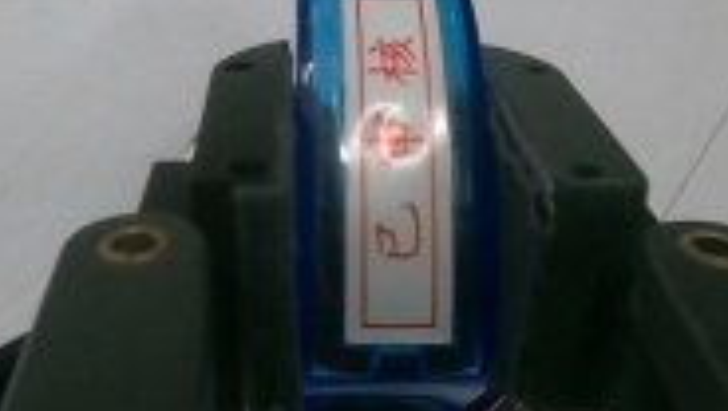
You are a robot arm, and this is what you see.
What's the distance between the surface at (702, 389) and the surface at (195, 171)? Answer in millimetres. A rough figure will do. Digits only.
51

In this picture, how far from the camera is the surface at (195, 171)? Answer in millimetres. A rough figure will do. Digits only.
88

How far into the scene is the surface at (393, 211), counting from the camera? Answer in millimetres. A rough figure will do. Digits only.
99

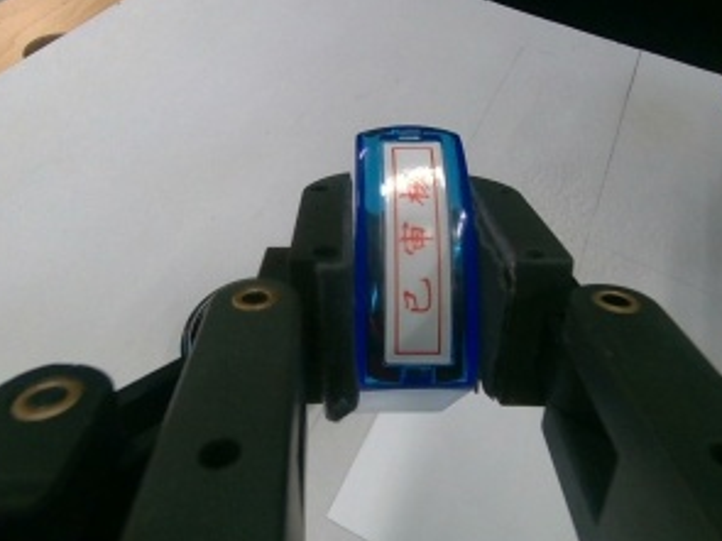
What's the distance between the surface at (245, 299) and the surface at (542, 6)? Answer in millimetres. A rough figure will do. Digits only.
552

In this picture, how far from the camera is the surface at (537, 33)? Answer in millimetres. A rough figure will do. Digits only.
453

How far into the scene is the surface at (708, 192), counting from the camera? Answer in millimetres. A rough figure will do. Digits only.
357

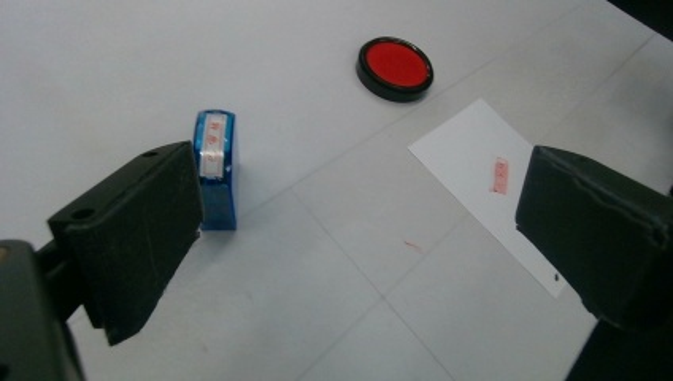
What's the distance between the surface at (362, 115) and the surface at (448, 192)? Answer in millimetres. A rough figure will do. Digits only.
90

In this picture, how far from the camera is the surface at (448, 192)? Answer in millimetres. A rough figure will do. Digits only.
257

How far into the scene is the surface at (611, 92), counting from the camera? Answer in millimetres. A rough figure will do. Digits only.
372

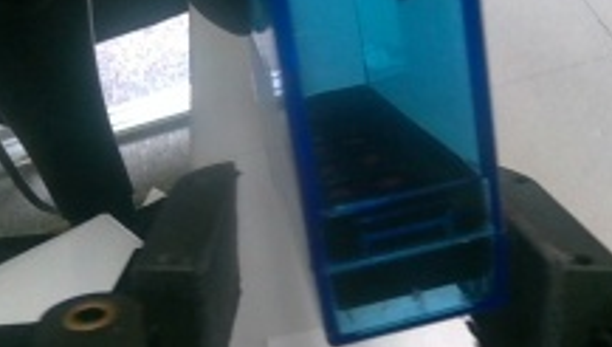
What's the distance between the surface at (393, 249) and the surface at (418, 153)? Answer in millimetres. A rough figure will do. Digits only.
14

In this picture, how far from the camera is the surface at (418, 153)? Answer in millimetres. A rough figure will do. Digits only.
82

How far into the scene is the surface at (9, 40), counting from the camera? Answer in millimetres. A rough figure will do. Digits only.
362

